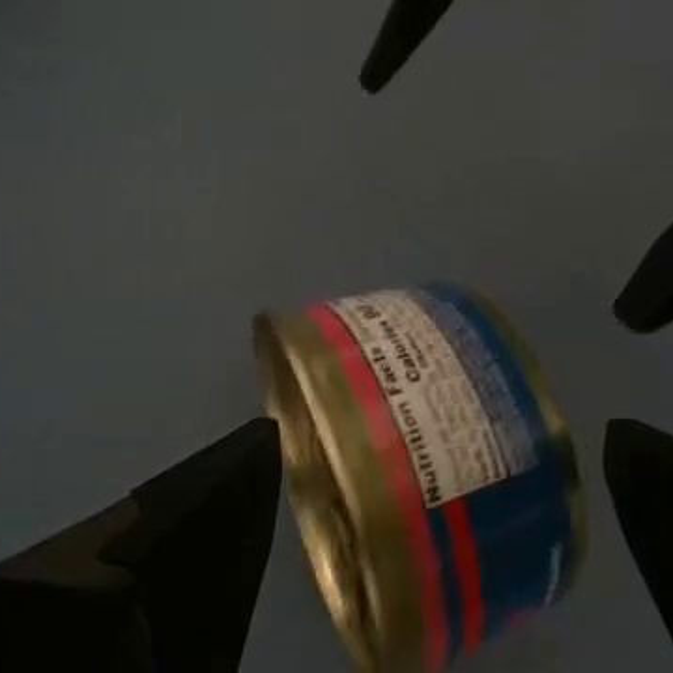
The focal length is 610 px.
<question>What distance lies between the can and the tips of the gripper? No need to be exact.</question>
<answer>About 1 cm</answer>
